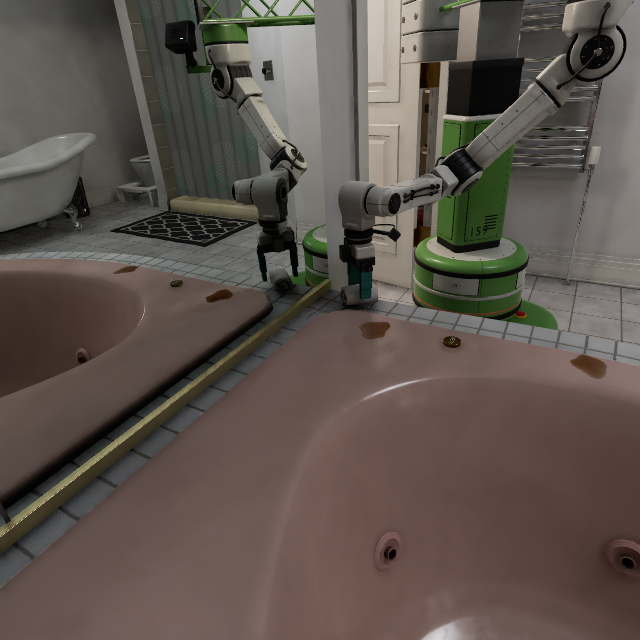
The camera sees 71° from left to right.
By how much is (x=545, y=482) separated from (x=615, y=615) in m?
0.260

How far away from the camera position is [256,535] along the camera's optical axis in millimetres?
566

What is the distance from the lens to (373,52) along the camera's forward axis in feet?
6.865

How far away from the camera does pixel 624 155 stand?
2149mm

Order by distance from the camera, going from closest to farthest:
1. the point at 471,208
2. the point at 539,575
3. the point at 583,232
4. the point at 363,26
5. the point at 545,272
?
1. the point at 539,575
2. the point at 363,26
3. the point at 471,208
4. the point at 583,232
5. the point at 545,272

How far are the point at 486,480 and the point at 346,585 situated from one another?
32.9 cm

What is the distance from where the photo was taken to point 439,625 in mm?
856

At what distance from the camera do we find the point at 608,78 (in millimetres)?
2054

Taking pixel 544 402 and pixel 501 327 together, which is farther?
pixel 501 327

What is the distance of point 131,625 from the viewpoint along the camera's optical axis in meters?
0.480

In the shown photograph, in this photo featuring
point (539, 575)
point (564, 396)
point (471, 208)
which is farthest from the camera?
point (471, 208)

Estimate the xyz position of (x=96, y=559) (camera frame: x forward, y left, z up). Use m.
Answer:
(0.550, 0.273, -0.292)

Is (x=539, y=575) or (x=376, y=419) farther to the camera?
(x=539, y=575)

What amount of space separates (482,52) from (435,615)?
144.1cm

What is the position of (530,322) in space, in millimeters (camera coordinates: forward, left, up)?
(1607, -750, -9)

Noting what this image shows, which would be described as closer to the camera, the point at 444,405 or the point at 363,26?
the point at 444,405

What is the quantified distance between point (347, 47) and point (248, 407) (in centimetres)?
91.2

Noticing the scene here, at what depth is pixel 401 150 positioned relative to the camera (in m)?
2.205

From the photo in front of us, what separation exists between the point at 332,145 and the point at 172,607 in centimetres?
101.8

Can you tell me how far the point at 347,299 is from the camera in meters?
1.121

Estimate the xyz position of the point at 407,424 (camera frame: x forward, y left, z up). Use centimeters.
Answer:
(83.3, -16.2, -19.3)

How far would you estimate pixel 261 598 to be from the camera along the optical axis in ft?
1.637

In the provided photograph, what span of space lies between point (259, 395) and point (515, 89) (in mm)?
1231
